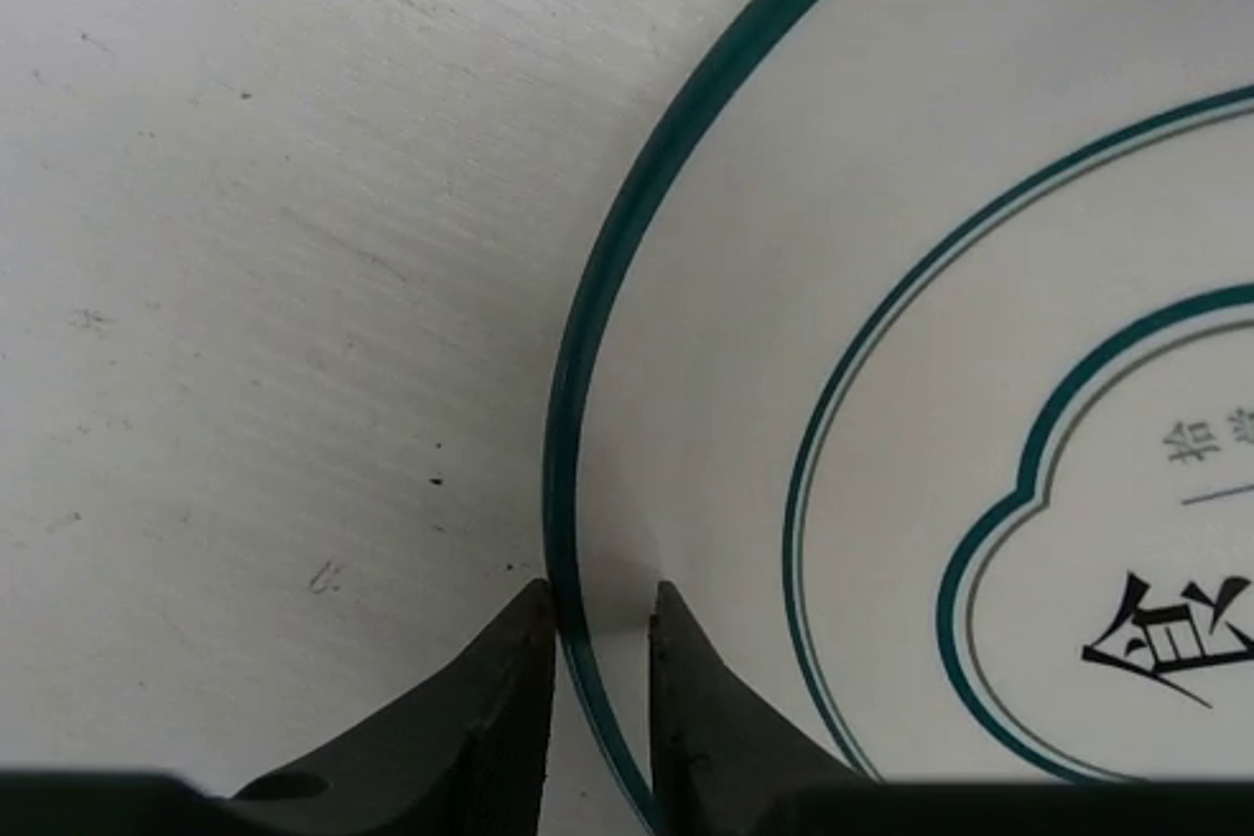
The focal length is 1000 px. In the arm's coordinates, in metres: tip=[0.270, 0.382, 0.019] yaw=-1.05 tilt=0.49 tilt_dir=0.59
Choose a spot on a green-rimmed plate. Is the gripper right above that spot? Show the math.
Green-rimmed plate: at (923, 202)
Spot straight below the gripper: (603, 591)
Error right in the image: about 0.042 m
Error up in the image: about 0.059 m
Image right, in the arm's axes = (cos(yaw), sin(yaw)) = (cos(-1.05), sin(-1.05)) = (0.498, -0.867)
Image up, in the arm's axes = (-sin(yaw), cos(yaw)) = (0.867, 0.498)
Move = error right * image right + error up * image up = 0.042 * (0.498, -0.867) + 0.059 * (0.867, 0.498) = (0.072, -0.007) m
Target = tip + move = (0.270, 0.382) + (0.072, -0.007) = (0.342, 0.375) m
Distance to move = sqrt(0.072^2 + (-0.007)^2) = 0.072 m
Lined up (within 0.02 m)? 0.072 >= 0.02, so no
